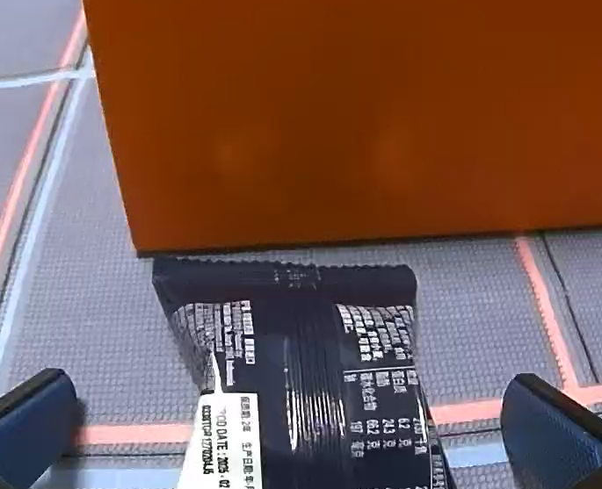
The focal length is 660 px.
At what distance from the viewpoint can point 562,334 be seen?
6.70 inches

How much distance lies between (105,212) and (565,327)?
142 millimetres

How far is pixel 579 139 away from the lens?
0.544ft

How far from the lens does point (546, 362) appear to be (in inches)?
6.47

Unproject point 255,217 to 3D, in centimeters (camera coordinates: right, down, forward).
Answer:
(-1.2, -0.7, 17.8)

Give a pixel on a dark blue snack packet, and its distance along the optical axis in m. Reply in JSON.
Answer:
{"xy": [308, 384], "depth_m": 0.134}

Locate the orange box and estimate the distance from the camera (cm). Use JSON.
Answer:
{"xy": [458, 76], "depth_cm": 14.9}

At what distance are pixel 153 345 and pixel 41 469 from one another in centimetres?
5.4

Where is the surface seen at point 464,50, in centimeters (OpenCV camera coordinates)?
(3.8, -4.5, 14.4)

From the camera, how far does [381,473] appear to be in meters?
0.127

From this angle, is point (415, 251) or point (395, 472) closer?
point (395, 472)

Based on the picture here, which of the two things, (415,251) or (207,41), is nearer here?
(207,41)

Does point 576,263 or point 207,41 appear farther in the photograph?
point 576,263

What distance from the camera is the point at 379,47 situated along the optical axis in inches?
5.59

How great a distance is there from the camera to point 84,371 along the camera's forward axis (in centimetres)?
16.0

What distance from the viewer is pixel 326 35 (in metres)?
0.139

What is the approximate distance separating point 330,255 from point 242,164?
0.040 meters

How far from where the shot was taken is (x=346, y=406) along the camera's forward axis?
13.2cm

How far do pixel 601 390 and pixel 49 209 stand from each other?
0.173m
